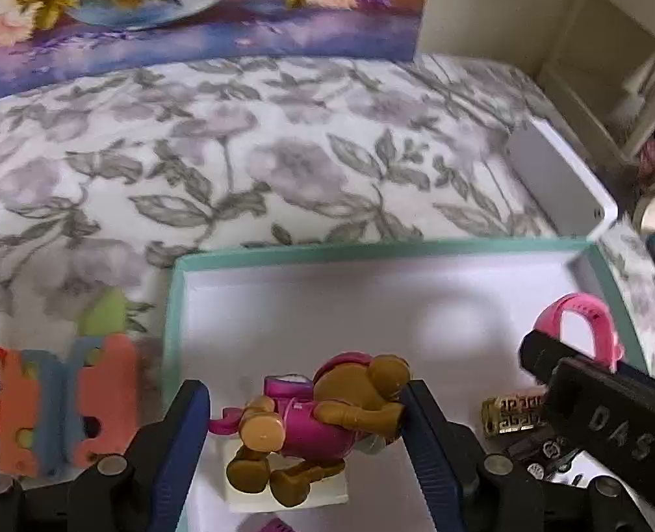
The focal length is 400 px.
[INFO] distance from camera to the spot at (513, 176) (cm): 32.4
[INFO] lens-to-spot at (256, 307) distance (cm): 22.1
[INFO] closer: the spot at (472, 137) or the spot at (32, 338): spot at (32, 338)
